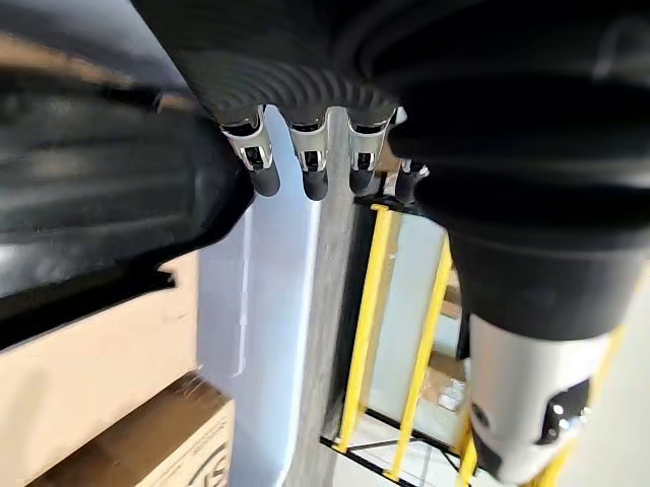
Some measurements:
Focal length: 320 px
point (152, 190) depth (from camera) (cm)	25.3
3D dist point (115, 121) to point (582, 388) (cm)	27.4
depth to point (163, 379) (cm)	34.9
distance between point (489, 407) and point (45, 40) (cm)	26.2
